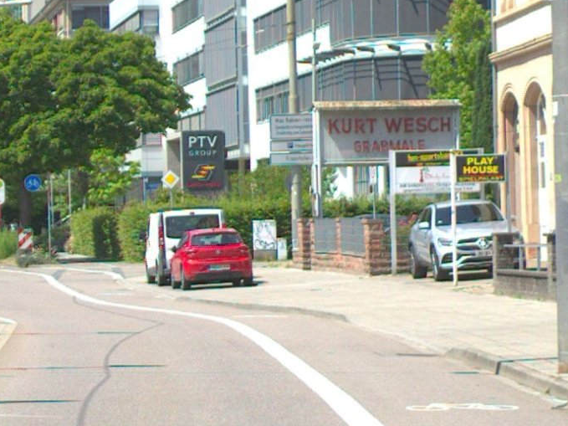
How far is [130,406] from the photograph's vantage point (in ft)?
76.7

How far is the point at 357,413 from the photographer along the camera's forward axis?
73.4ft

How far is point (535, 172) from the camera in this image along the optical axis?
182ft

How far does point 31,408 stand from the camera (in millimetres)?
23133

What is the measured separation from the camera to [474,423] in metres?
21.3

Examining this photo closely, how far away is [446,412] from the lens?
22.7m

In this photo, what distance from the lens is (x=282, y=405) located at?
23446 mm

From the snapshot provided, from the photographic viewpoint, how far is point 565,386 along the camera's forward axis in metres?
25.3
